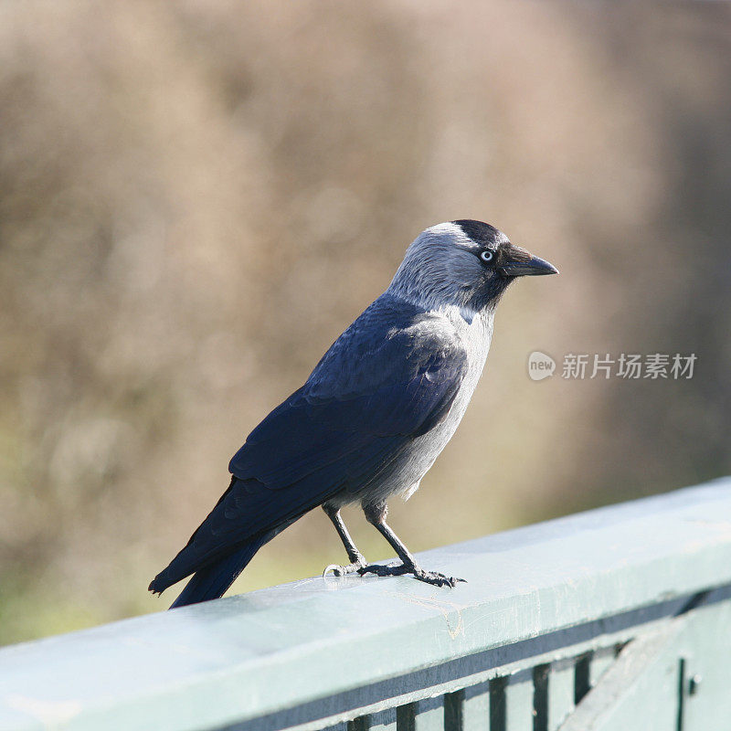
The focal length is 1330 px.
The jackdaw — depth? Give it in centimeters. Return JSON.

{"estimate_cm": 79}

